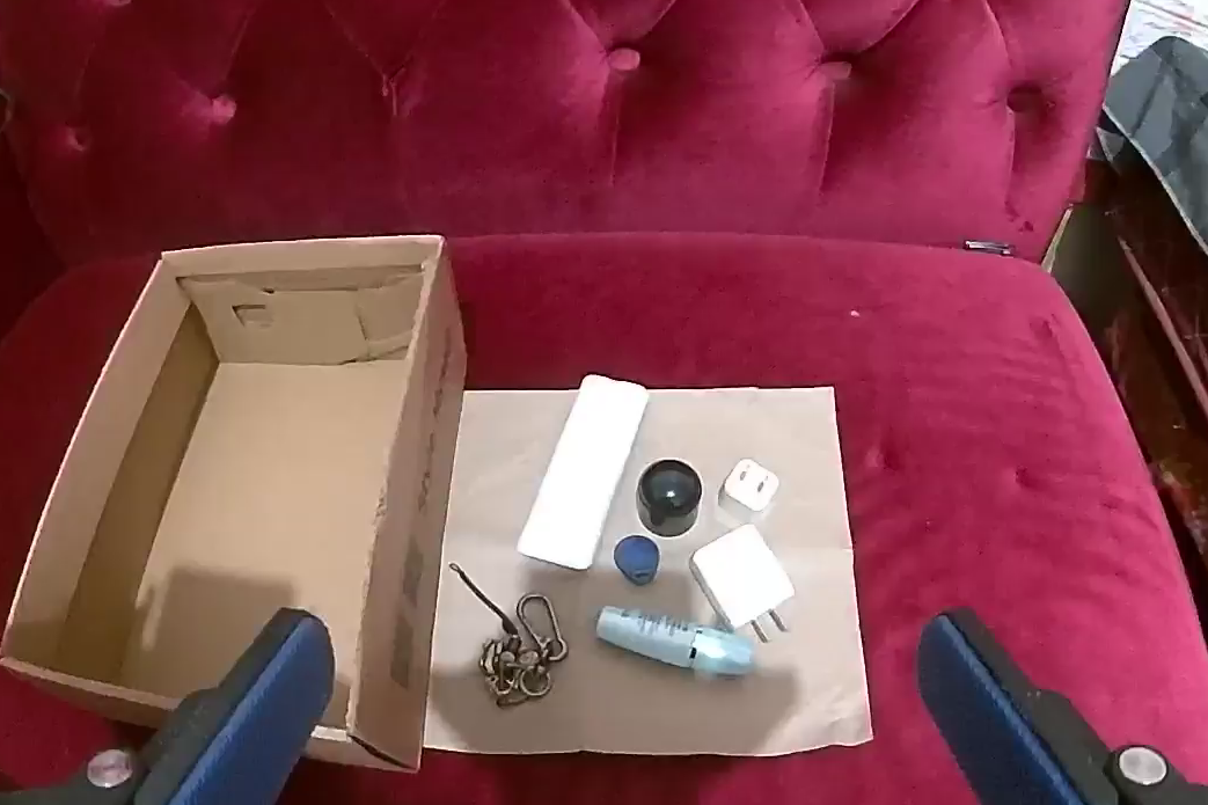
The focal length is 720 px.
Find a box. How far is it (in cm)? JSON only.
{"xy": [260, 454], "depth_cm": 45.3}
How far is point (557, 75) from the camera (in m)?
0.519
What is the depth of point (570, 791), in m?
0.342
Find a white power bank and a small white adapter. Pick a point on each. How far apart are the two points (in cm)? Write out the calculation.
White power bank: pixel (581, 481), depth ≈ 43.4 cm
Small white adapter: pixel (742, 579), depth ≈ 39.5 cm
Gap in the image plane ≈ 10.7 cm
Depth gap = 43.4 - 39.5 = 3.9 cm
Straight-line distance = sqrt(gap in the image plane^2 + depth gap^2) = sqrt(10.7^2 + 3.9^2) = 11.4 cm
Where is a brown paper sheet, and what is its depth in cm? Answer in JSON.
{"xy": [614, 700], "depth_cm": 37.2}
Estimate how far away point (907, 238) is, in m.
0.619
